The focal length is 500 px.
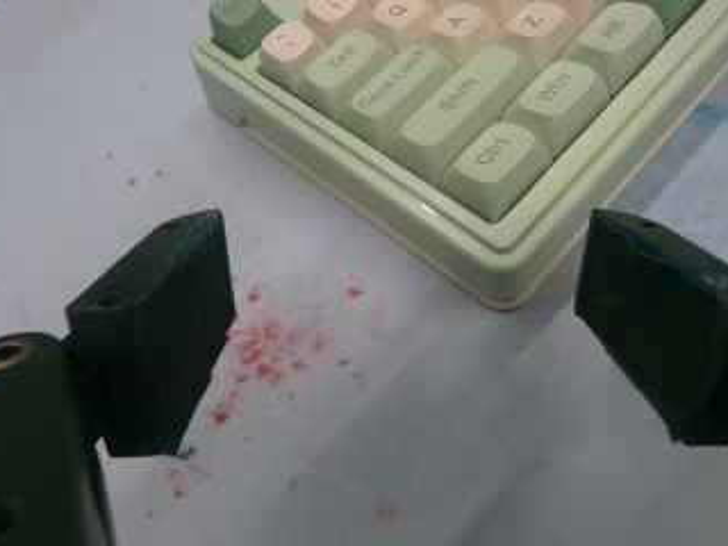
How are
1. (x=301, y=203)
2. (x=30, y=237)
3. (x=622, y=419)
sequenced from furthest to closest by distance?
(x=30, y=237) > (x=301, y=203) > (x=622, y=419)

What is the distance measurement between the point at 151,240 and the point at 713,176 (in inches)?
5.37

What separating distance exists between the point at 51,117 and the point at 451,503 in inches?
9.53

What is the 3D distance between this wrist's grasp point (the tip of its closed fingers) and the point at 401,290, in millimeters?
32

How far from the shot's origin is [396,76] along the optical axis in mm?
134

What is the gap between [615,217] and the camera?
9.2cm

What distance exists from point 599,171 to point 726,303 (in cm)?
5.5

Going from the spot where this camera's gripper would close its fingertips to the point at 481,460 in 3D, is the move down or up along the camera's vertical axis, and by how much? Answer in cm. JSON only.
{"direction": "down", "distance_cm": 4.8}

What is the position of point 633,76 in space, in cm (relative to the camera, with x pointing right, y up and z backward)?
(6.9, 5.0, -12.3)

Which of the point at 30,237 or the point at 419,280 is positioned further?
the point at 30,237

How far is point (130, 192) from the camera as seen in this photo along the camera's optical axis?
0.631 ft

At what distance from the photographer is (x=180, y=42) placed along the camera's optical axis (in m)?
0.23

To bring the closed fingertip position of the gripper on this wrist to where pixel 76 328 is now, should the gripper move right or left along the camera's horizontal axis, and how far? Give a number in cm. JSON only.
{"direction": "left", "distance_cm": 4.9}

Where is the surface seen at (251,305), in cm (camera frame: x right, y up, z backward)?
(-3.4, -1.0, -15.1)

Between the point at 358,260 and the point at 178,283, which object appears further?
the point at 358,260

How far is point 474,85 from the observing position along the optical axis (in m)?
0.12

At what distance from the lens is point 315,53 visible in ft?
0.48

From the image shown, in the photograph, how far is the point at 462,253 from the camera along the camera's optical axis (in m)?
0.12

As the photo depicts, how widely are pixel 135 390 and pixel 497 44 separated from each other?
0.398ft

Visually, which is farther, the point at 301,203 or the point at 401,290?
the point at 301,203

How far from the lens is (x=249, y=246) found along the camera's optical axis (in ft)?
0.53

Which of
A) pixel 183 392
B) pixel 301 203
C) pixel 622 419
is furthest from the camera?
pixel 301 203

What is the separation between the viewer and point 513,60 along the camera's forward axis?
0.12 metres

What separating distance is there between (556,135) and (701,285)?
57 mm

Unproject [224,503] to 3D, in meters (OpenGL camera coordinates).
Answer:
(-0.035, -0.058, -0.125)

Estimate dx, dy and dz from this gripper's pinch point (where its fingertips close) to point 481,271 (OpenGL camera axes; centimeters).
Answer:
(1.9, -0.4, -0.8)

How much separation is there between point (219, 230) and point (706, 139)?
0.425 feet
